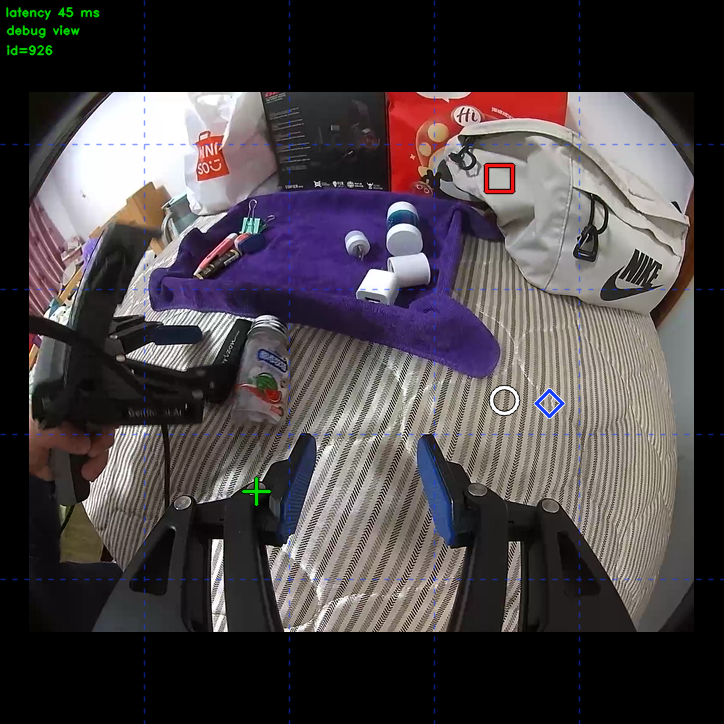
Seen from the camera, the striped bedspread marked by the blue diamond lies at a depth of 0.162 metres.
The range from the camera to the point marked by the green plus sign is 0.070 metres.
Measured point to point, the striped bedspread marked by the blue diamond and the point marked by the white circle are 0.043 metres apart.
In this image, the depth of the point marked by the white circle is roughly 0.167 metres.
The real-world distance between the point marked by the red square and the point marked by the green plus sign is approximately 0.297 metres.
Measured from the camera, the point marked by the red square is 0.168 metres away.
